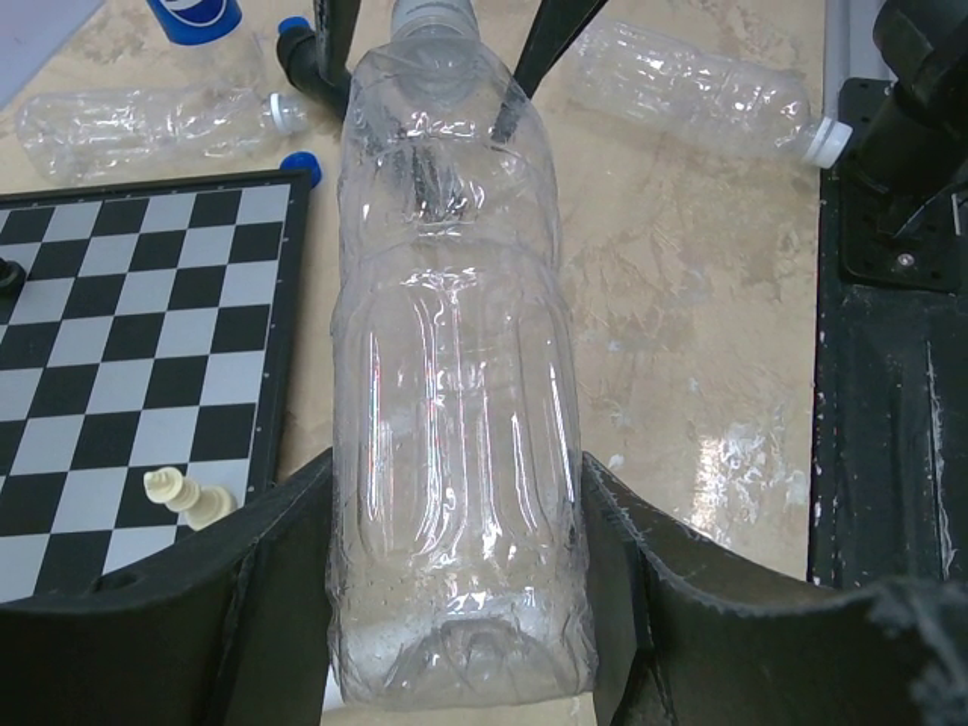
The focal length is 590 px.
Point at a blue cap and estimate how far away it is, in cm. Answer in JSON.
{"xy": [304, 159], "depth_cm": 45.2}
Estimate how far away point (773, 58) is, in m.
0.501
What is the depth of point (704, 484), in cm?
33.2
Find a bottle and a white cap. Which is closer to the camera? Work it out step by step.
Bottle: pixel (459, 566), depth ≈ 11.2 cm
White cap: pixel (832, 136), depth ≈ 39.8 cm
Depths: 11.2 < 39.8
Closer to the camera: bottle
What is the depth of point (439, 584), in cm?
11.1
